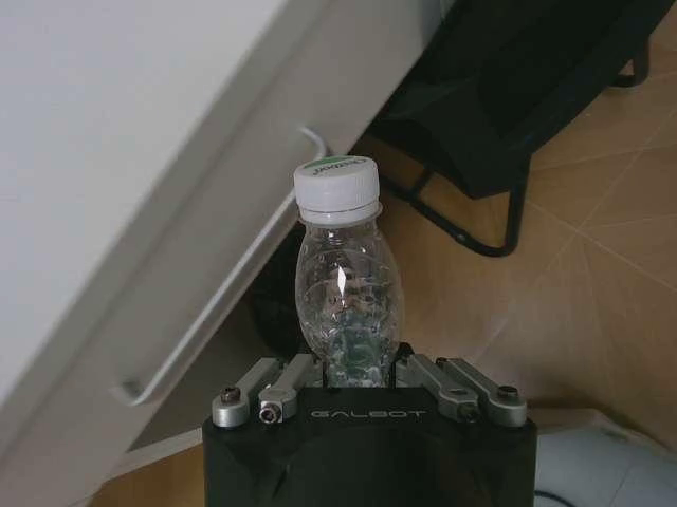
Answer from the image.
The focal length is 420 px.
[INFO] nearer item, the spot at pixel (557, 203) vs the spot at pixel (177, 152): the spot at pixel (177, 152)
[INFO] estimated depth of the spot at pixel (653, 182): 0.836 metres
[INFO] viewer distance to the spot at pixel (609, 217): 0.853 metres
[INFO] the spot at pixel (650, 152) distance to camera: 0.855 metres
